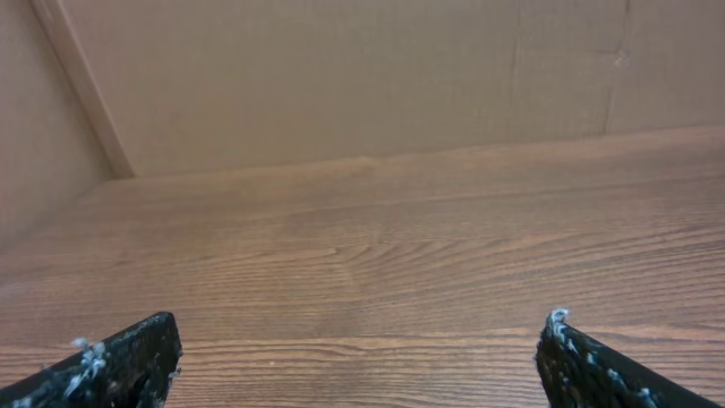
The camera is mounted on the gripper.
**Question:** closest to cam between the surface at 339,367 and the surface at 491,48?
**Answer:** the surface at 339,367

**Question:** How far does the surface at 333,141 lie from the point of view of this shot? Give it in inches.
**Answer:** 24.5 inches

**Question:** camera to the surface at 564,104 distance pls
Give it in inches.
**Answer:** 22.2 inches

**Question:** How far away from the viewer does the surface at 687,202 sit? Give it in inches.
**Answer:** 15.7 inches

**Question:** From the viewpoint of this shot, is the surface at 350,141 under 10 inches away? (yes/no)
**Answer:** no

**Question:** Please verify whether the lens is less than 8 inches from the surface at 510,194. (yes/no)
**Answer:** no

**Question:** Between the surface at 491,48 and the surface at 339,367, what's the distance? Give it in inches.
**Answer:** 18.9 inches

